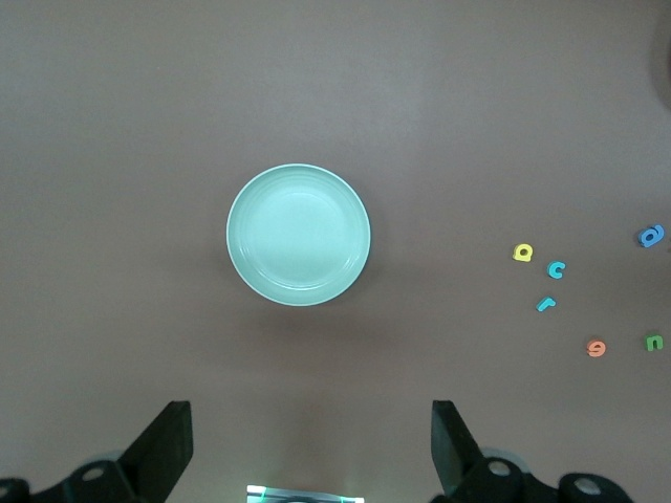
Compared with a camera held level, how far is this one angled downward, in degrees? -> 78 degrees
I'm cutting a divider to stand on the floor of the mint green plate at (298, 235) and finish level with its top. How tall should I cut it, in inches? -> 0.8 inches
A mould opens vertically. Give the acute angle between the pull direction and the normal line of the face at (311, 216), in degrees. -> 1 degree
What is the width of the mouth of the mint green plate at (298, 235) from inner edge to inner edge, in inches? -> 7.3 inches
